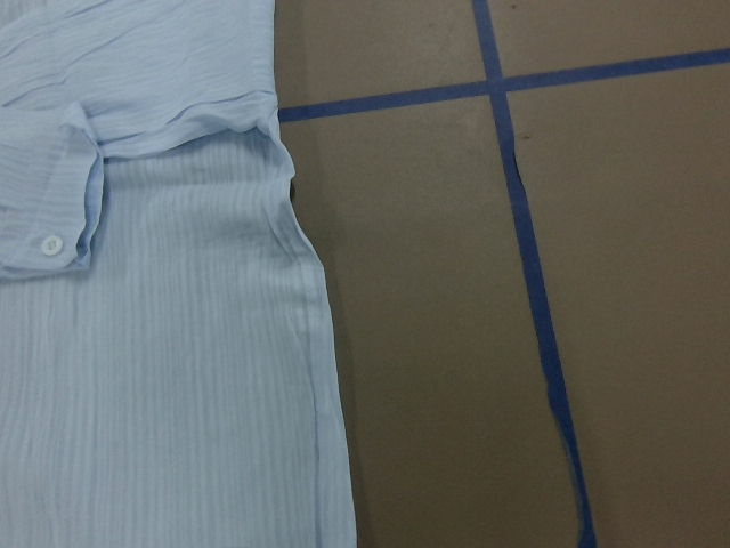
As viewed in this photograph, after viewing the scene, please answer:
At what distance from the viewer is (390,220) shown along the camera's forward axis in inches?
11.94

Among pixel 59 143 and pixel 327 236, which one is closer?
pixel 327 236

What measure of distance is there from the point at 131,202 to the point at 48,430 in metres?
0.134

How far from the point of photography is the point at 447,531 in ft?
0.836

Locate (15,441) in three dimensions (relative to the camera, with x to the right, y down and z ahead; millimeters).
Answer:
(-188, 91, 281)

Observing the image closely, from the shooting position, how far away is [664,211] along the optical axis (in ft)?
0.959

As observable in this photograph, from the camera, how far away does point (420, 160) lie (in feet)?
1.026

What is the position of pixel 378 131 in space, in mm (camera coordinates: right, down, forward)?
(7, -85, 321)

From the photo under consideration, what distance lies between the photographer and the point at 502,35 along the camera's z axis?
1.094ft

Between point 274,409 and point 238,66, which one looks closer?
point 274,409

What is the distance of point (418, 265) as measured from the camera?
0.294 metres

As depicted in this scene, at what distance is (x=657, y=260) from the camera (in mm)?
284

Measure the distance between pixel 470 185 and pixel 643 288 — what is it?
0.108 m

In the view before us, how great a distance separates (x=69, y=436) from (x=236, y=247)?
134mm

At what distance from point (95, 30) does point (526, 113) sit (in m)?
0.294

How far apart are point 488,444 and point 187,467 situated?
154 mm

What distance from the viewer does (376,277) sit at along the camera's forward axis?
0.965 ft

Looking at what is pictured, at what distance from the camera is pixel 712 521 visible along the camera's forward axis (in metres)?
0.247

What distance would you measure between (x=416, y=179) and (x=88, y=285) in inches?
7.89

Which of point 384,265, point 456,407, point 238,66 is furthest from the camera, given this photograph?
point 238,66

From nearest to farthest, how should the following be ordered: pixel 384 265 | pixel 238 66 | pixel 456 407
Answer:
pixel 456 407
pixel 384 265
pixel 238 66

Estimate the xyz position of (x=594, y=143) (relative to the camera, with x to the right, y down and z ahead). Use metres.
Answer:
(0.133, -0.075, 0.307)
